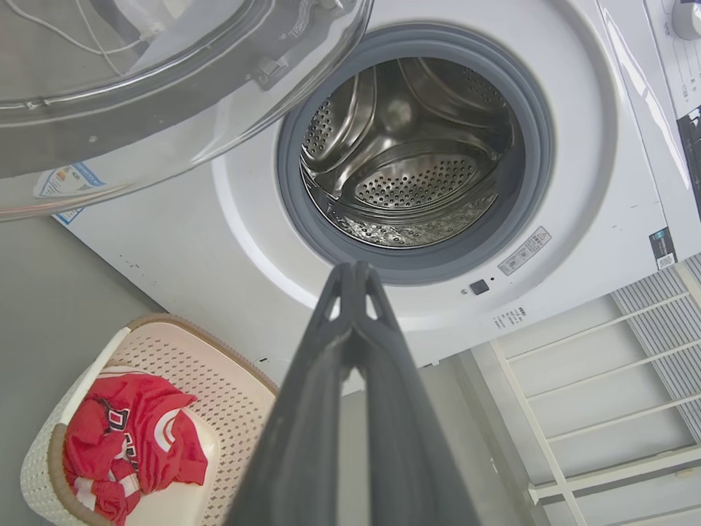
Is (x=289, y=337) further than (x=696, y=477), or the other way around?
(x=696, y=477)

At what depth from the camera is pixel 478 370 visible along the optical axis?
2036 mm

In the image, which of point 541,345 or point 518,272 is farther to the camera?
point 541,345

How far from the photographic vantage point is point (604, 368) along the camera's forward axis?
5.376 ft

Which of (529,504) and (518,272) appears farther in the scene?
(529,504)

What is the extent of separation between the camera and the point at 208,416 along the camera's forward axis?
1.923 ft

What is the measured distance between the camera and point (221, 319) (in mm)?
608

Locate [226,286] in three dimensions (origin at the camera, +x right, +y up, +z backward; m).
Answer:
(-0.193, -0.036, -0.562)

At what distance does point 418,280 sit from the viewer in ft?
1.799

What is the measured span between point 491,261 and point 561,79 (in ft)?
0.813

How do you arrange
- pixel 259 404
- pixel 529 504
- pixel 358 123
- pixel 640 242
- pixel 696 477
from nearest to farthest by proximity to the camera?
1. pixel 640 242
2. pixel 259 404
3. pixel 358 123
4. pixel 696 477
5. pixel 529 504

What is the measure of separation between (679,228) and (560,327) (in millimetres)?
1532

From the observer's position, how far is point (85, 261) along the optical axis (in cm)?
56.3

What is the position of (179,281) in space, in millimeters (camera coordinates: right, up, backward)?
(-270, -29, -569)

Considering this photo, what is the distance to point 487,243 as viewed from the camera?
501mm

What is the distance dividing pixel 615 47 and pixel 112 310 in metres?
0.740

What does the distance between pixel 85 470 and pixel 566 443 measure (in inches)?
77.07

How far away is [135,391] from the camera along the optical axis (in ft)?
1.513

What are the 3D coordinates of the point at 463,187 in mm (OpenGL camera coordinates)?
(264, 178, -830)

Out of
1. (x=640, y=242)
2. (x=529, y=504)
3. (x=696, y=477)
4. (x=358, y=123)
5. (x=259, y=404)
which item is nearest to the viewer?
(x=640, y=242)

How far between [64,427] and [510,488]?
193.5 centimetres

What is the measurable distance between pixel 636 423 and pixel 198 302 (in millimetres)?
1895

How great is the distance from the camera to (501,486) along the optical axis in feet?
5.333
